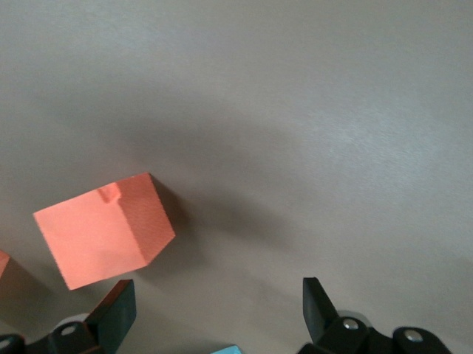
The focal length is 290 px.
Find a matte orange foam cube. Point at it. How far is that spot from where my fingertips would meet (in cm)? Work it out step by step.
Where the fingertips would meet: pixel (219, 282), depth ≈ 16.4 cm
Matte orange foam cube: pixel (106, 232), depth ≈ 18.9 cm
Forward = object depth - fingertip depth = 18.9 - 16.4 = 2.5 cm
Right of the fingertips ≈ -7.7 cm
Down from the fingertips ≈ -2.3 cm
Total distance = √(forward² + right² + down²) = √(2.5² + (-7.7)² + (-2.3)²) = 8.4 cm
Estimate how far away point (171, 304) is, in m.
0.25
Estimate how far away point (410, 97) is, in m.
0.20
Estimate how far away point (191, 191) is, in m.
0.24
